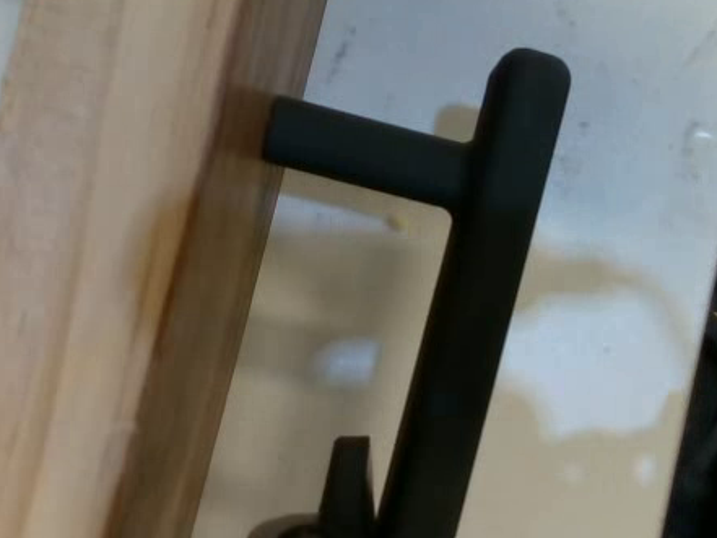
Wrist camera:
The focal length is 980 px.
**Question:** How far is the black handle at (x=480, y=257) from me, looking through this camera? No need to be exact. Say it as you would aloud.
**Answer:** One hundred seventy-six millimetres.

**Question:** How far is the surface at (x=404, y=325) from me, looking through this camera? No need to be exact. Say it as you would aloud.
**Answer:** Two hundred fifty-eight millimetres.

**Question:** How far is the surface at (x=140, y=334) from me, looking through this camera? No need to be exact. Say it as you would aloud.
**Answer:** One hundred twenty-four millimetres.

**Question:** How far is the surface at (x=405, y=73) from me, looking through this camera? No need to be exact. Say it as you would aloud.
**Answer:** Two hundred fifty-eight millimetres.

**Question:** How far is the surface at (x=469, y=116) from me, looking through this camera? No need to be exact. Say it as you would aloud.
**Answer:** Two hundred fifty-eight millimetres.

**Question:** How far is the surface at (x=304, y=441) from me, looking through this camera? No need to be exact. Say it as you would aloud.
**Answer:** Two hundred fifty-seven millimetres.

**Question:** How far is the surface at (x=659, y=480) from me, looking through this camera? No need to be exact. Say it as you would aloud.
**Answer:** Two hundred fifty-seven millimetres.

